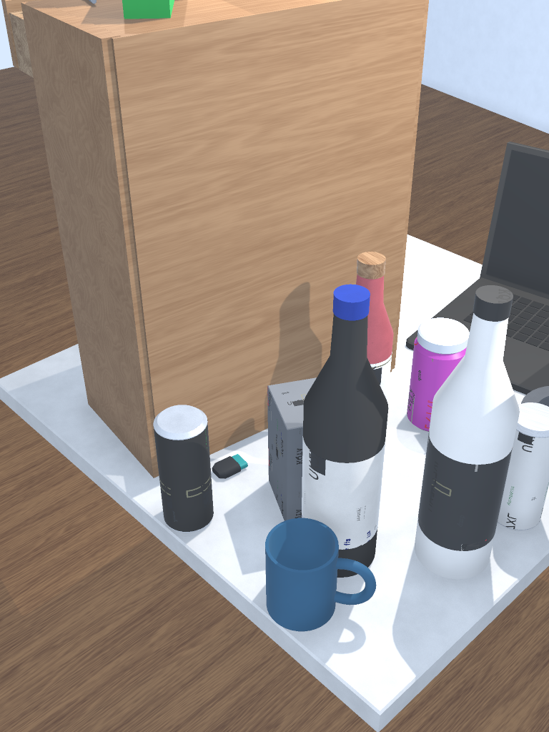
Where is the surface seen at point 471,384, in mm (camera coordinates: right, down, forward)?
(168, 16, 715)

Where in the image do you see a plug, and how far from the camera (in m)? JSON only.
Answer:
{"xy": [229, 466], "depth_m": 0.947}

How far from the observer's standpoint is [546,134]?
421.8 cm

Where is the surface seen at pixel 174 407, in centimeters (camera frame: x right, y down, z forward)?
(-10.0, 4.1, 83.7)

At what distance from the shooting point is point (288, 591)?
74.9 centimetres

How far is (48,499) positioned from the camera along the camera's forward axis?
2.092 m

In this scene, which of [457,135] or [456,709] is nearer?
[456,709]

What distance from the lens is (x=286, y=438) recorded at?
81.8 cm

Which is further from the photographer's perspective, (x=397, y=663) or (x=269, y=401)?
(x=269, y=401)

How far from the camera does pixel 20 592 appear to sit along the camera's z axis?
185.1 cm

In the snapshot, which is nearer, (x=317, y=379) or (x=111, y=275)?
(x=317, y=379)

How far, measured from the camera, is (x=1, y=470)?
218.0 cm

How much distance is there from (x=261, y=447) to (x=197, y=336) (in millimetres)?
180

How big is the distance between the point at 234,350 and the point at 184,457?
0.158m

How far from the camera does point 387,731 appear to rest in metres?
1.576

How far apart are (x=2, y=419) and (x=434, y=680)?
1.365 metres

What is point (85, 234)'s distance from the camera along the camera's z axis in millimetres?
860

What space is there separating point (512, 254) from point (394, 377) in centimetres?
30.7
